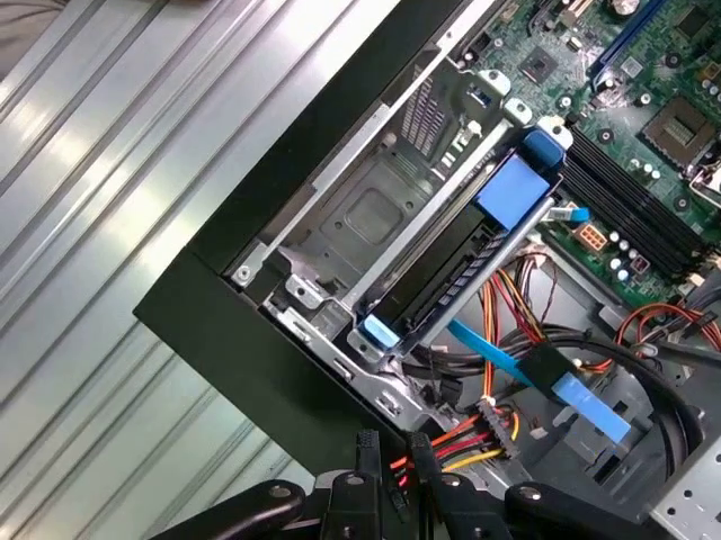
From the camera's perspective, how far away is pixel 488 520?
0.09 metres

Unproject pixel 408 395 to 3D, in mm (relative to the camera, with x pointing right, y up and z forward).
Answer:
(20, -51, 188)

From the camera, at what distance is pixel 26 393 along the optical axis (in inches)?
14.20

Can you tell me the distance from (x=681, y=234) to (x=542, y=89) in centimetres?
14.6

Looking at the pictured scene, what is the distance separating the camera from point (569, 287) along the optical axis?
1.111 feet

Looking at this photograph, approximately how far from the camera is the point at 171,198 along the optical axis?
0.36m

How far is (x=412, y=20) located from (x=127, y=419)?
13.94 inches

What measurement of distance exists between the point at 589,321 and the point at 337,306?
23.6cm

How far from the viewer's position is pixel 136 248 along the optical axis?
1.173 ft

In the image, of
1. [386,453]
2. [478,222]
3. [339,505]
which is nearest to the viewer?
[339,505]

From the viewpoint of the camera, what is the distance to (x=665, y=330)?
31.1cm

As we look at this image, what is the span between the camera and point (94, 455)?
0.36 m

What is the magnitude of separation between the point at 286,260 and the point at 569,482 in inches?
9.51

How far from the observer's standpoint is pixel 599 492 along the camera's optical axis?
26.1 centimetres

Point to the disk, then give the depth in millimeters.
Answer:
[445, 280], 197 millimeters

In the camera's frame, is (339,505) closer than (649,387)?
Yes

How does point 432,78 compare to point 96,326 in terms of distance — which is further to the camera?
point 96,326

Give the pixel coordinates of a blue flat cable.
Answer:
[492,351]

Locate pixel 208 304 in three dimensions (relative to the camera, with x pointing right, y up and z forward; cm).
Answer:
(-6.1, -1.1, 17.9)
